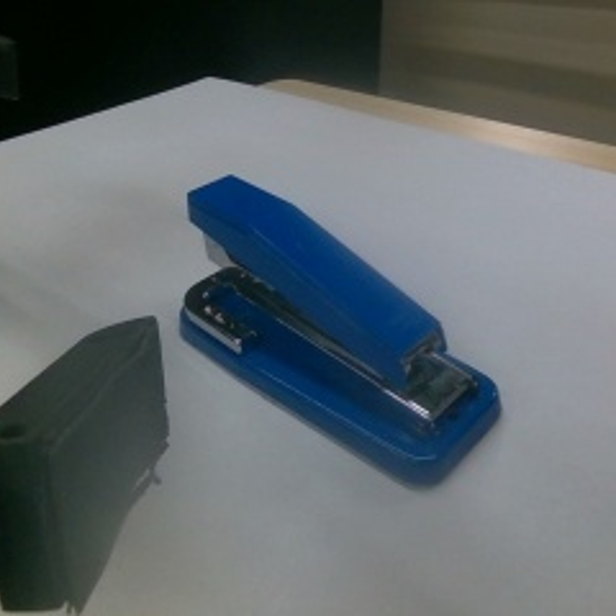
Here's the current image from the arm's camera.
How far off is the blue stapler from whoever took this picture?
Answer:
204 millimetres
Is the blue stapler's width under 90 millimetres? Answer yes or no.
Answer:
yes
